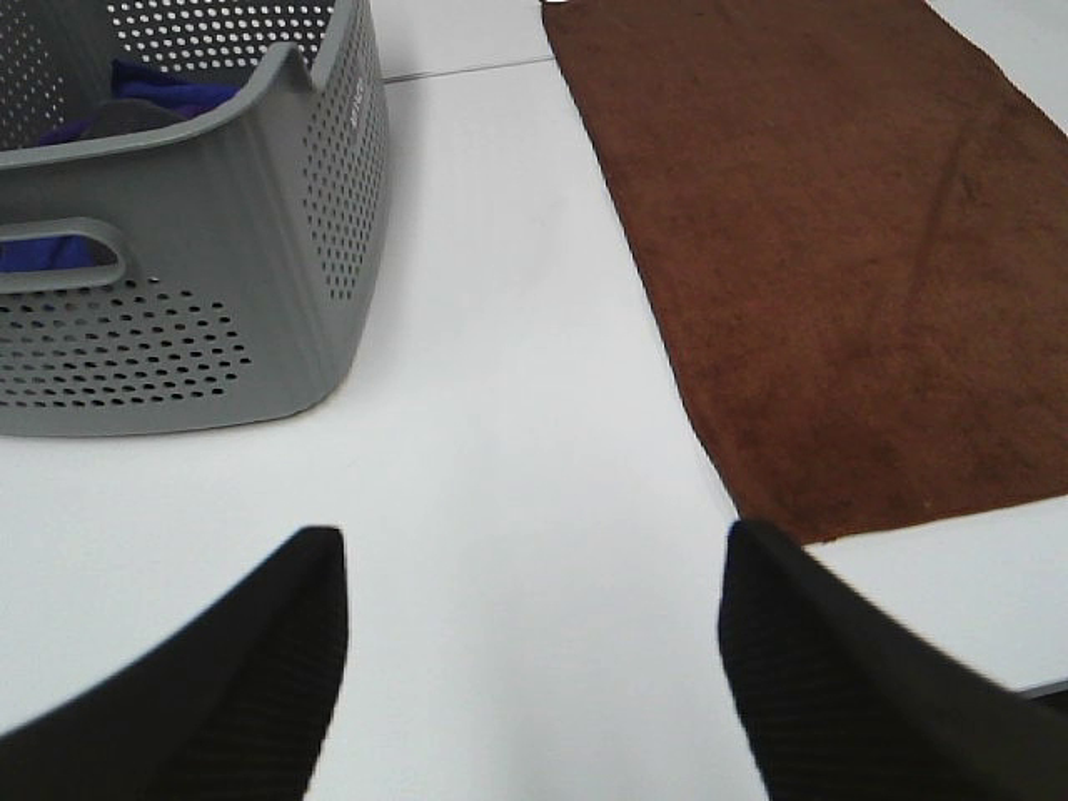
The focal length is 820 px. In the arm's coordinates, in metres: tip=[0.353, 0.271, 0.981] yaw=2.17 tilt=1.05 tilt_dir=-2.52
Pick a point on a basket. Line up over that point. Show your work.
Basket: at (202, 269)
Going straight down, the gripper lands: below the image
Gap right in the image: about -0.146 m
Gap up in the image: about 0.214 m
Image right, in the arm's axes = (cos(yaw), sin(yaw)) = (cos(2.17), sin(2.17)) = (-0.564, 0.826)
Image up, in the arm's axes = (-sin(yaw), cos(yaw)) = (-0.826, -0.564)
Move = gap right * image right + gap up * image up = -0.146 * (-0.564, 0.826) + 0.214 * (-0.826, -0.564) = (-0.094, -0.241) m
Goal = tip + move = (0.353, 0.271) + (-0.094, -0.241) = (0.259, 0.030) m
Distance to move = sqrt((-0.094)^2 + (-0.241)^2) = 0.259 m
Lined up already (within 0.02 m)? 0.259 >= 0.02, so no
